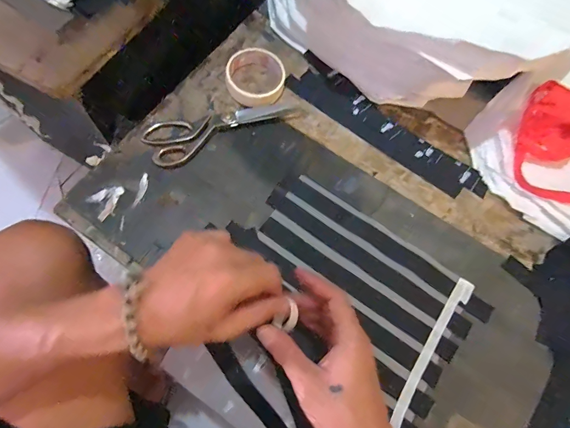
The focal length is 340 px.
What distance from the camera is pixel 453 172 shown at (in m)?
0.517

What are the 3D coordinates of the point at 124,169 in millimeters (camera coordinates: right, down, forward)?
(-220, -60, 450)

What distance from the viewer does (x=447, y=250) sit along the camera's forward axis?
0.473 m

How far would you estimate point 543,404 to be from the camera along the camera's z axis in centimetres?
40.7

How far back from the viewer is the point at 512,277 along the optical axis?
464 millimetres

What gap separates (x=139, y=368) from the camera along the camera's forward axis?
448 millimetres

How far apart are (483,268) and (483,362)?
0.120 m

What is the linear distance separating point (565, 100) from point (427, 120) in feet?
0.594

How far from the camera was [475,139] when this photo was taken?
1.769 ft

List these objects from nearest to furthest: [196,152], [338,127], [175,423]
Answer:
[196,152] → [338,127] → [175,423]

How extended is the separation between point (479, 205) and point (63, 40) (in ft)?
2.067

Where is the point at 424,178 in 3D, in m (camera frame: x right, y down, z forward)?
(0.202, -0.051, 0.513)

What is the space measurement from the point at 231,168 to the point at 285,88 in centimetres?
16.2

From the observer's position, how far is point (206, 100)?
0.515 m

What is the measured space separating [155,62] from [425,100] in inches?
17.47

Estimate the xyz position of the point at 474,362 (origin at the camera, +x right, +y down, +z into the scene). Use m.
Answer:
(0.222, 0.176, 0.409)

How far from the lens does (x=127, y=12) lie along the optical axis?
480 mm

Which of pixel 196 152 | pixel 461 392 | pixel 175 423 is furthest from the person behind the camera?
pixel 175 423

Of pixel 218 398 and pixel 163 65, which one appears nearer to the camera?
pixel 163 65

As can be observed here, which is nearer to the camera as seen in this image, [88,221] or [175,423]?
[88,221]

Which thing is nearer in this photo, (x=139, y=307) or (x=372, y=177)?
(x=139, y=307)

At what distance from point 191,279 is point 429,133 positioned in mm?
443

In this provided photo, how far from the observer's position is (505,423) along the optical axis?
39.1cm
